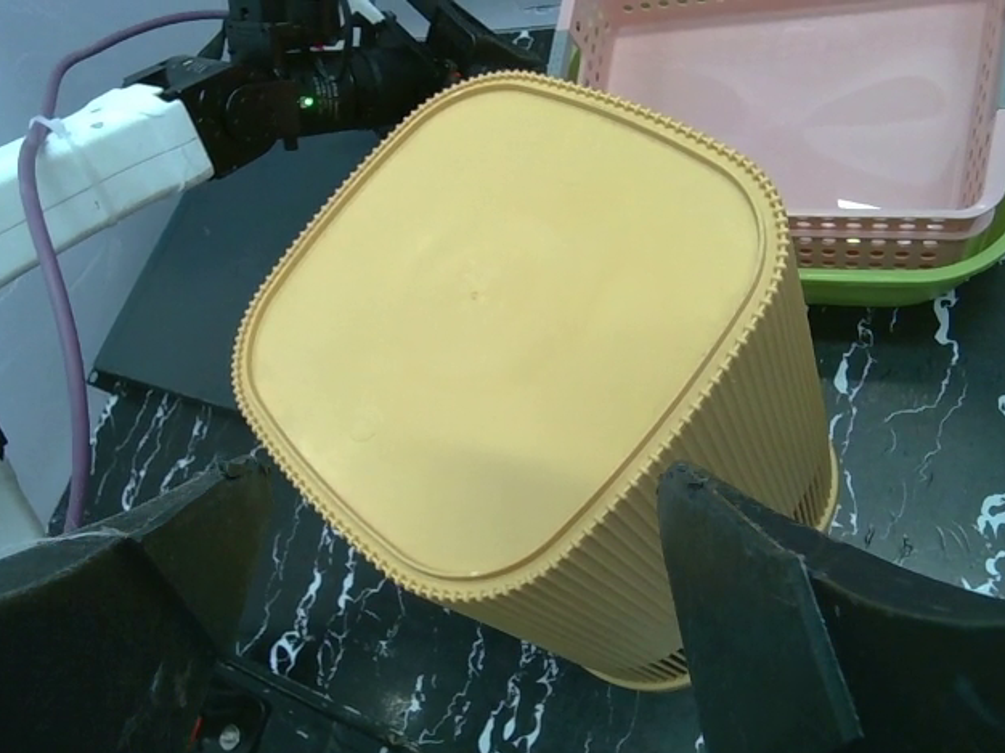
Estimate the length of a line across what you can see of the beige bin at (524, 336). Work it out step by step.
True size ≈ 19.3 cm
Edge pixels: (390, 575), (751, 164)
Apparent size = √((751 - 390)² + (575 - 164)²) = 547 px
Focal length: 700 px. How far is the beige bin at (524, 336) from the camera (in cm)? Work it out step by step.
Distance = focal length × true size / apparent size = 700 × 19.3 / 547 = 24.7 cm
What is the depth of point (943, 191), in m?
0.46
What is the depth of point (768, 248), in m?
0.23
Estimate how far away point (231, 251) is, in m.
0.76
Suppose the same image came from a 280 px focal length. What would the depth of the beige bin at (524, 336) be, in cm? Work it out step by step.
Distance = focal length × true size / apparent size = 280 × 19.3 / 547 = 9.9 cm
